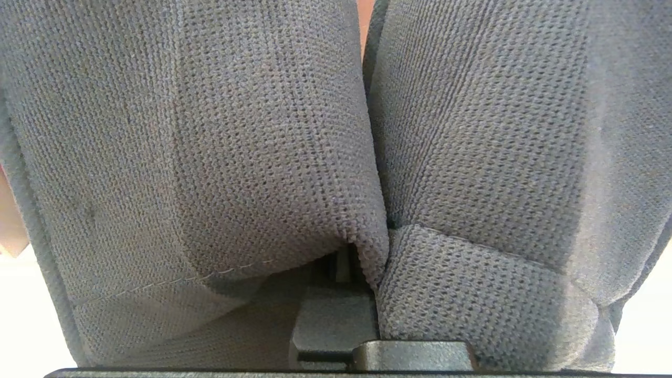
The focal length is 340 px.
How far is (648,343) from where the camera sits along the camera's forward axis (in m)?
0.764

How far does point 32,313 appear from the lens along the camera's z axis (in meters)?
0.772

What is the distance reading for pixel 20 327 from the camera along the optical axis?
74.8 cm
